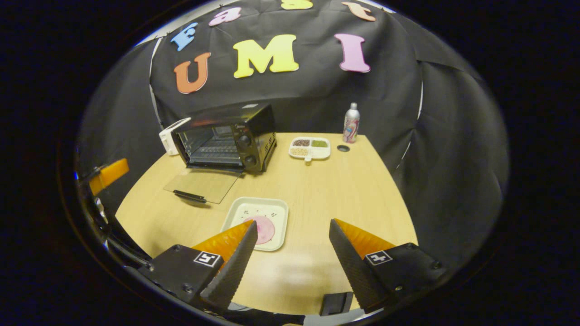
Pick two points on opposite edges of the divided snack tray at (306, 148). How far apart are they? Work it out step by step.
Real size ~ 16.0 cm
Edges: (288, 149), (330, 149)
Size in the image = 330 - 288 = 42 px
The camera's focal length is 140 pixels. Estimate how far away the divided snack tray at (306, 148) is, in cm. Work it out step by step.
Distance from the camera = focal length * real size / size in the image = 140 * 16.0 / 42 = 53.3 cm
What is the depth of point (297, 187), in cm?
39.6
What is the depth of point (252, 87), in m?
0.64
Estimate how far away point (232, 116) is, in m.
0.40
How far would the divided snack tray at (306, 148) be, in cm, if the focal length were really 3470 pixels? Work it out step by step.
Distance from the camera = focal length * real size / size in the image = 3470 * 16.0 / 42 = 1321.9 cm
